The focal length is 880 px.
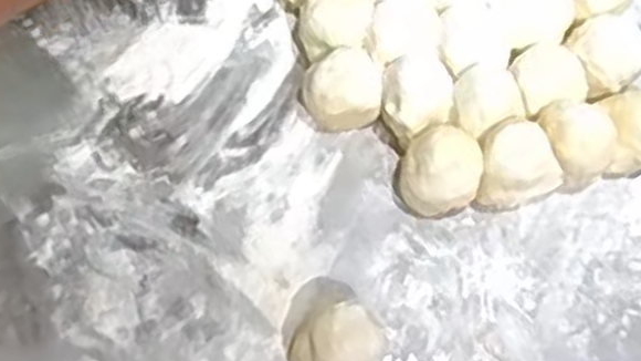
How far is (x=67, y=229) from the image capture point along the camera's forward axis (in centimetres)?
61.9

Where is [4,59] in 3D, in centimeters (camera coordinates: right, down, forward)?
(-23.8, -9.1, 65.9)

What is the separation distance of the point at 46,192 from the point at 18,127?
0.056 metres

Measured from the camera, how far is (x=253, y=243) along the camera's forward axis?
2.038ft

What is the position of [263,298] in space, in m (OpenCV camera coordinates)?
(-0.039, 0.081, 0.608)

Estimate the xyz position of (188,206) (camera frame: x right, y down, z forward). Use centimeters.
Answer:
(-9.5, 1.9, 62.8)

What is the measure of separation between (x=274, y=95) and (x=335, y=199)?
0.092 meters

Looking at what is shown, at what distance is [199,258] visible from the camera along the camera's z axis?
0.616 metres

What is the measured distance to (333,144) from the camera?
2.128 feet

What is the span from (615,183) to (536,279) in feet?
0.318

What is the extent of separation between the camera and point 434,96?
24.17 inches

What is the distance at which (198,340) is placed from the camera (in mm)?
597

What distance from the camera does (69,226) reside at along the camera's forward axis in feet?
2.033

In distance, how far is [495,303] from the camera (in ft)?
2.023

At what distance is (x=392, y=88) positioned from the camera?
0.612 metres

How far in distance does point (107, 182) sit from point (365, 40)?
8.32 inches

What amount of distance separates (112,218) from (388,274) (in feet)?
0.656

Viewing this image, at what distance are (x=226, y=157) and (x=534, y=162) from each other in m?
0.218
